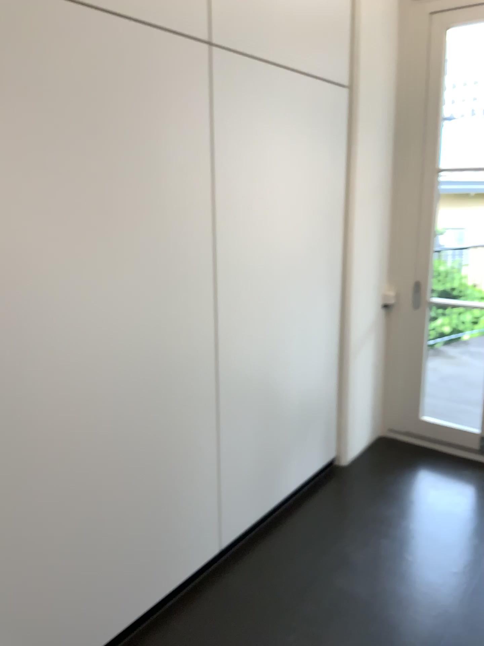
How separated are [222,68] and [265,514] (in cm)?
207

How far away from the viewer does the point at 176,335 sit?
2037 mm

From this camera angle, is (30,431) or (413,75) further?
(413,75)

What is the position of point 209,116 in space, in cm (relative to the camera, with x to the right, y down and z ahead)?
(-12, -74, 203)

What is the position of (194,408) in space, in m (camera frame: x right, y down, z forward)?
(-0.19, 0.37, 2.18)

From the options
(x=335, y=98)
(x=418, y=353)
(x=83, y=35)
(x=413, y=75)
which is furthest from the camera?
(x=418, y=353)

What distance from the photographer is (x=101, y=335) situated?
5.72ft

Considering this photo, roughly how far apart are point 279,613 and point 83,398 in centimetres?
119

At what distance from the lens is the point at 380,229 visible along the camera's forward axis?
11.1 feet

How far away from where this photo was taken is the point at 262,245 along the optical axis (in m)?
2.42

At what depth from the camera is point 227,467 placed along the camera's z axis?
7.94 ft

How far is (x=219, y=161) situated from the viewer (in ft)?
6.92

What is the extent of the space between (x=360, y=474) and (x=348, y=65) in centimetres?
227

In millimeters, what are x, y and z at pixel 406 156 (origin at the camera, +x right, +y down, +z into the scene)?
(993, -959, 3277)

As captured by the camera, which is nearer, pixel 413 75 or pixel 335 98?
pixel 335 98

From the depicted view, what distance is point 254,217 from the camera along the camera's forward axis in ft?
7.70

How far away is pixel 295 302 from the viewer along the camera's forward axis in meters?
2.71

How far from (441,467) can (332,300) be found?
49.1 inches

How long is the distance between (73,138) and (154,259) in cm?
49

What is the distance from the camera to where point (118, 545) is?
1923 mm

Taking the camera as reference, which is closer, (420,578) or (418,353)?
(420,578)

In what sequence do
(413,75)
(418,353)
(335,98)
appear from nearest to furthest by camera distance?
1. (335,98)
2. (413,75)
3. (418,353)

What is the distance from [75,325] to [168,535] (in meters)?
0.99
